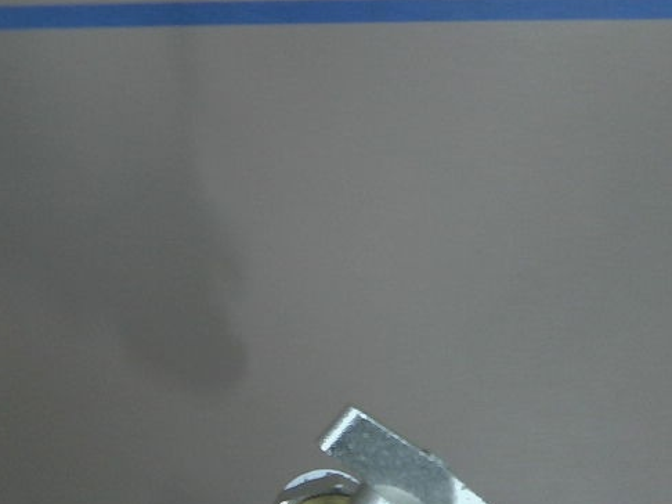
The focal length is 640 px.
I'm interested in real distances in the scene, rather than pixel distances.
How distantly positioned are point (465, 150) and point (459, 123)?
1.1cm

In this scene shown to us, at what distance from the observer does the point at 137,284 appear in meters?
0.273

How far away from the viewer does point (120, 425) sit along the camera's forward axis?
10.88 inches

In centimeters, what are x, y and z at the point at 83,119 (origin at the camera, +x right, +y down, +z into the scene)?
(-10.7, -5.6, 26.6)

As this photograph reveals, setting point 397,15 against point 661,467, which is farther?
point 661,467

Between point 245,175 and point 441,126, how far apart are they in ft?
0.282

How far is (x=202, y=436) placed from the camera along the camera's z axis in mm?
279

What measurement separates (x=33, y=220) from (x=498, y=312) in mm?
205

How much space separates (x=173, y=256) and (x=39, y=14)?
117mm

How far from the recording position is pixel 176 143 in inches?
10.62

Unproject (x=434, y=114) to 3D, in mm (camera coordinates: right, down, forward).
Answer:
(42, -58, 276)

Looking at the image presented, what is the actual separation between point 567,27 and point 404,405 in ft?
0.577

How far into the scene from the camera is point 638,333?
0.954ft

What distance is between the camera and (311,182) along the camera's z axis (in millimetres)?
275

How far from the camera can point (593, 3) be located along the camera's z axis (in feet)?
0.913

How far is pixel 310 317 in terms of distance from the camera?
279 mm

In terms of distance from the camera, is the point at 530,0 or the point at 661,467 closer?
the point at 530,0

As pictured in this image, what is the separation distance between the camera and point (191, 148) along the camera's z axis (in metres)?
0.270

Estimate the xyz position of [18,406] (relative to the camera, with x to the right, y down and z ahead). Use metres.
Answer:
(-0.139, 0.068, 0.273)

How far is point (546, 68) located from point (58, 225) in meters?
0.218

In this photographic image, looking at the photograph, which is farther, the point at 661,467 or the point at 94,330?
the point at 661,467
